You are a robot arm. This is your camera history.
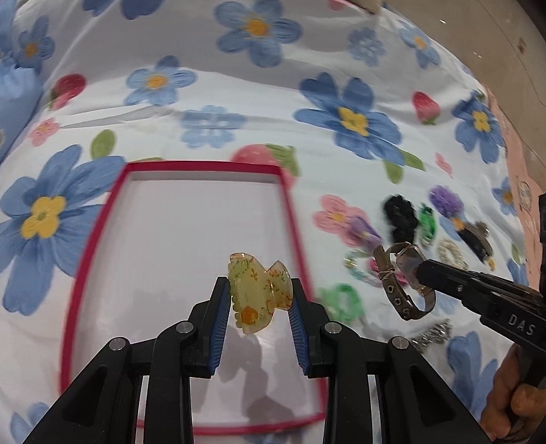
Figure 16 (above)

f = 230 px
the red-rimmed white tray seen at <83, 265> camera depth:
6.2 inches
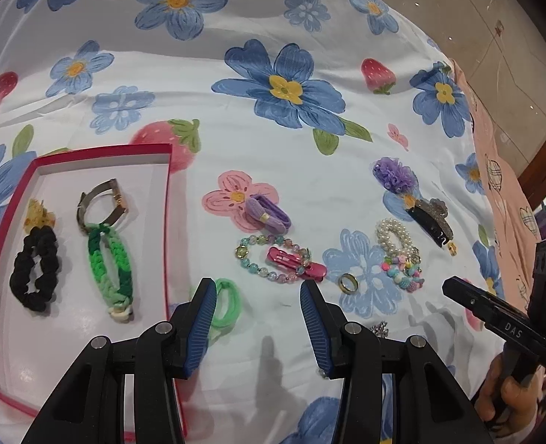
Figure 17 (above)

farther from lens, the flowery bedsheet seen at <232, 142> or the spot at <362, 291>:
the flowery bedsheet seen at <232, 142>
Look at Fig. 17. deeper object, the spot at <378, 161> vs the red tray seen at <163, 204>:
the spot at <378, 161>
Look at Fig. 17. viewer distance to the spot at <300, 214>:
10.0 inches
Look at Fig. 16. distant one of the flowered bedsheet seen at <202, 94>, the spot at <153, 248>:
the flowered bedsheet seen at <202, 94>
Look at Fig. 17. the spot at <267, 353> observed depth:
6.3 inches
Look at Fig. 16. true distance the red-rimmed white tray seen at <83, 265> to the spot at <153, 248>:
3.1 inches
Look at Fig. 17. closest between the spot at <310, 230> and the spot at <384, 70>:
the spot at <310, 230>
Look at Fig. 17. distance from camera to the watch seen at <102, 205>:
7.6 inches
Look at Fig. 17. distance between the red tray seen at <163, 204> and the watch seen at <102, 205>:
2.8 inches
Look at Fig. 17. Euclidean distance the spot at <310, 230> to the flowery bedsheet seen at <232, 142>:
6.1 inches
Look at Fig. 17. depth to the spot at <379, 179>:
13.9 inches
